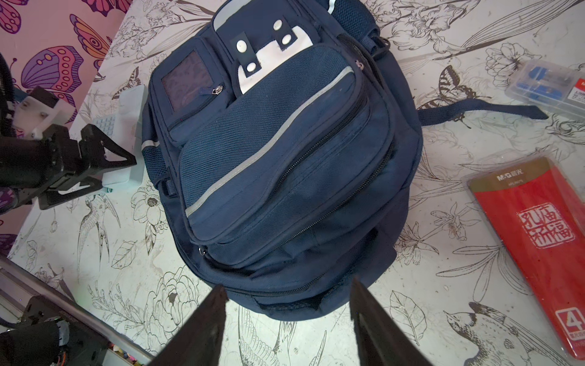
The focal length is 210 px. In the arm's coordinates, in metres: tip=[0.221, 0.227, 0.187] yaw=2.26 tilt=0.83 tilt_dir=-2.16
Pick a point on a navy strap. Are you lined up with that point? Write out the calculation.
Navy strap: pixel (433, 116)
Spot straight below the gripper: (316, 275)
Offset right in the image ≈ 0.147 m
Offset up in the image ≈ 0.173 m
Image right, in the arm's axes = (cos(yaw), sin(yaw)) = (cos(2.26), sin(2.26)) = (-0.636, 0.772)
Image up, in the arm's axes = (-sin(yaw), cos(yaw)) = (-0.772, -0.636)
Move = offset right × image right + offset up × image up = 0.147 × (-0.636, 0.772) + 0.173 × (-0.772, -0.636) = (-0.227, 0.003) m
Target = tip + move = (0.221, 0.227) + (-0.227, 0.003) = (-0.006, 0.230) m
Distance to move = √((-0.227)² + 0.003²) = 0.227 m
Lined up (within 0.02 m)? 0.227 ≥ 0.02, so no
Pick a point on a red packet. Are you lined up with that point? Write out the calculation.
Red packet: pixel (510, 193)
Spot straight below the gripper: (316, 275)
Offset right in the image ≈ 0.198 m
Offset up in the image ≈ 0.072 m
Image right, in the arm's axes = (cos(yaw), sin(yaw)) = (cos(2.26), sin(2.26)) = (-0.636, 0.772)
Image up, in the arm's axes = (-sin(yaw), cos(yaw)) = (-0.772, -0.636)
Move = offset right × image right + offset up × image up = 0.198 × (-0.636, 0.772) + 0.072 × (-0.772, -0.636) = (-0.182, 0.107) m
Target = tip + move = (0.221, 0.227) + (-0.182, 0.107) = (0.039, 0.334) m
Distance to move = √((-0.182)² + 0.107²) = 0.211 m
Lined up (within 0.02 m)? 0.211 ≥ 0.02, so no
